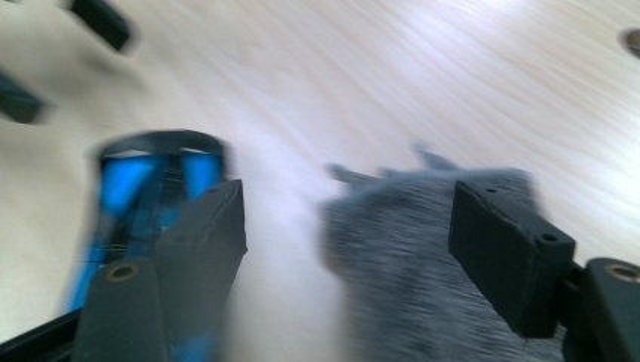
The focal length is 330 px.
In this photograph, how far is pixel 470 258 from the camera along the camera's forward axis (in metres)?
0.09

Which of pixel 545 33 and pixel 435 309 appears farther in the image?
pixel 545 33

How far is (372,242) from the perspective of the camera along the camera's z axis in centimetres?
17.7

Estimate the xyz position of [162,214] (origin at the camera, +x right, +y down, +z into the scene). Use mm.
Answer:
(-75, 16, 156)

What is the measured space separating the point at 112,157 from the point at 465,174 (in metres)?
0.20

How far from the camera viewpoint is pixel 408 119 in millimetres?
221

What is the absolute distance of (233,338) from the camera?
152 millimetres

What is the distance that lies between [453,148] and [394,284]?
0.10 metres

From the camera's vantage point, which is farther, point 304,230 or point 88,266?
point 304,230

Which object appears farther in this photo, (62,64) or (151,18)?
(151,18)

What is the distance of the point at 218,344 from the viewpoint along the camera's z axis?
151 millimetres

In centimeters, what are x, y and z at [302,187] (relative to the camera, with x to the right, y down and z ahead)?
(-1.0, 0.4, 19.2)

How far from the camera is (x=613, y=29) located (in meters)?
0.28

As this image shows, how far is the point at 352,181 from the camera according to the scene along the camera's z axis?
0.641ft

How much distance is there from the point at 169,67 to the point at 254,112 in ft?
0.25

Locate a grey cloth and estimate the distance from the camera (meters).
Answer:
(423, 255), 0.175 meters

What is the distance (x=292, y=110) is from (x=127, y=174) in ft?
0.35

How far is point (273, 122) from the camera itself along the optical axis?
8.48 inches
